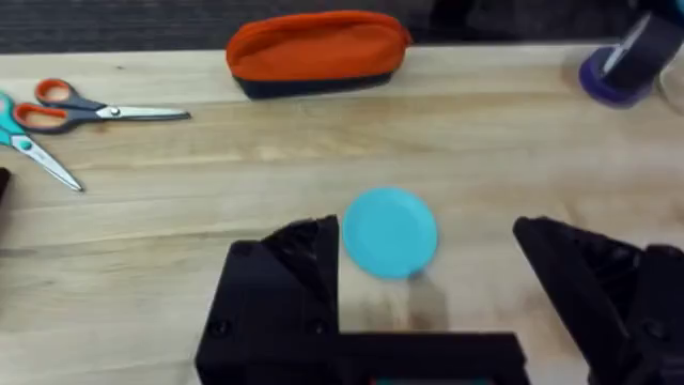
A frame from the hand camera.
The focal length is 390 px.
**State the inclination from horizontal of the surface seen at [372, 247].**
About 2 deg.

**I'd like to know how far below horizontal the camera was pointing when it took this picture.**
About 67 deg.

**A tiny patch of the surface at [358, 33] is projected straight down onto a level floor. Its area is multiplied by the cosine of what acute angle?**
About 58 deg.

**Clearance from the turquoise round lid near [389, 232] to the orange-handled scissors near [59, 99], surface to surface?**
About 243 millimetres.

